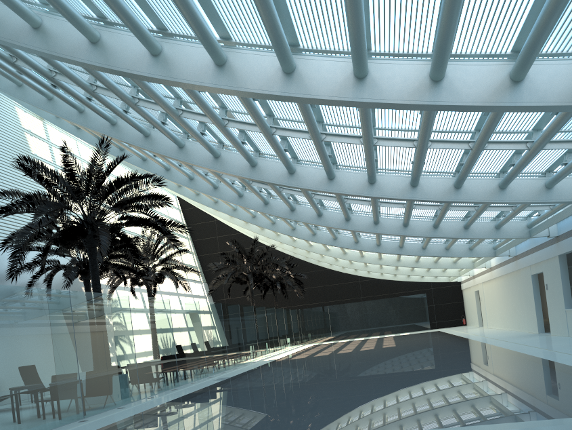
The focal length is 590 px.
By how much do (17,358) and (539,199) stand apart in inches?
440

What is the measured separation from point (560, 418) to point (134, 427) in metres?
6.67

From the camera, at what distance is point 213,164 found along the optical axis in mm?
14838

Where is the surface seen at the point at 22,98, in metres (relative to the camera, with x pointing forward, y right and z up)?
(16.02, -6.90, 2.99)

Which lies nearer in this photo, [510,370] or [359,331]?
[510,370]

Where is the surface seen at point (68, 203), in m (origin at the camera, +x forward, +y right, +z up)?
(15.07, -5.50, 0.29)

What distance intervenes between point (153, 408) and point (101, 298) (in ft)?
9.23

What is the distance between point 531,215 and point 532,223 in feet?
2.35

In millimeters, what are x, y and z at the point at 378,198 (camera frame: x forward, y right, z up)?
(14170, 2149, 355)

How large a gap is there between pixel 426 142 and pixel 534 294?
14.7 meters

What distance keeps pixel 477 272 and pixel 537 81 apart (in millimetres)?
29107

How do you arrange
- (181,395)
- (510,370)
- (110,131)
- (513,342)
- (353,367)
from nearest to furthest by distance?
(510,370), (181,395), (110,131), (353,367), (513,342)

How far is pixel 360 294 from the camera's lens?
44156 millimetres

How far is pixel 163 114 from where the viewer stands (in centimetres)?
1367

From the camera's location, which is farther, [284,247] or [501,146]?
[284,247]

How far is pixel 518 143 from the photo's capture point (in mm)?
10826

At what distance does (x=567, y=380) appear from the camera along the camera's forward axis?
30.7 ft

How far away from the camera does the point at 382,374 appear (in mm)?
13905

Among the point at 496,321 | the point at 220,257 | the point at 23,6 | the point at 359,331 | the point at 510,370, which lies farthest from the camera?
the point at 220,257

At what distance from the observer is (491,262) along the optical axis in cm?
3062

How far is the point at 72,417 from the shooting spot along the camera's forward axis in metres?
11.0

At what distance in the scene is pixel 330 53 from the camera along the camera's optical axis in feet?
27.6

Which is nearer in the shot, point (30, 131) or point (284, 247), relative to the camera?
point (30, 131)
